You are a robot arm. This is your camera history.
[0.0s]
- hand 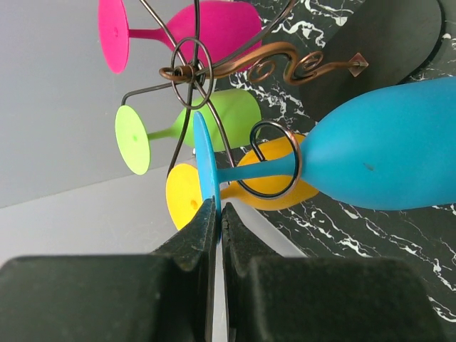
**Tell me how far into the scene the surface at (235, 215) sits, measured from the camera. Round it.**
5 inches

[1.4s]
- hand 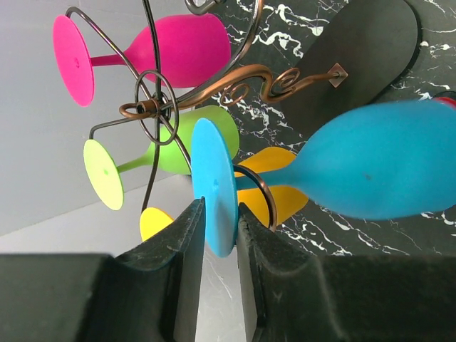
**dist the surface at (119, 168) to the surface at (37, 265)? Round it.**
11 inches

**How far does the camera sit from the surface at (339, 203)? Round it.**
7 inches

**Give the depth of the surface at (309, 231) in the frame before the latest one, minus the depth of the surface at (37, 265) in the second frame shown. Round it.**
21 inches

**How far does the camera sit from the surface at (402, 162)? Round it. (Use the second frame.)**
6 inches

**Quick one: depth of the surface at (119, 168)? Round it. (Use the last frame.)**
11 inches

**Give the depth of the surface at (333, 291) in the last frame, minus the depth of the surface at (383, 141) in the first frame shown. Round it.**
-5 inches

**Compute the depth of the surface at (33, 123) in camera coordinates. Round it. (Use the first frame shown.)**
20 inches

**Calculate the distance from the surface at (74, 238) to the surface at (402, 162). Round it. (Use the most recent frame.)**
24 inches

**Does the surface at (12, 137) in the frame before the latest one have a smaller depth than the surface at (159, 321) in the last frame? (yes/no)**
No

